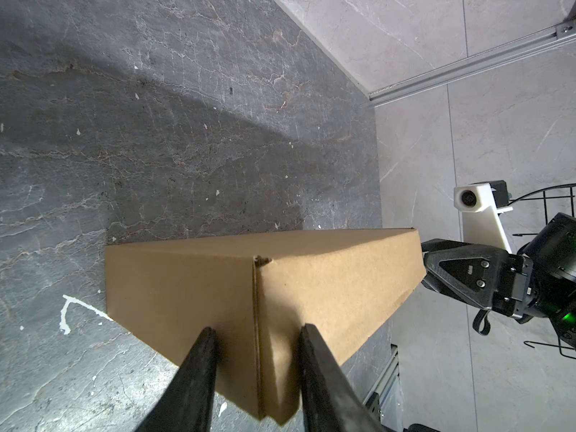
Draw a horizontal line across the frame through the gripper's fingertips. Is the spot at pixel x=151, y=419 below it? yes
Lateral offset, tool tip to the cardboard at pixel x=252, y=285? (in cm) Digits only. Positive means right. -0.2
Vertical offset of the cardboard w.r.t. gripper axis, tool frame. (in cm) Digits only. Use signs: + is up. +3.3
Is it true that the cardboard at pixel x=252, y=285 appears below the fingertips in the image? no
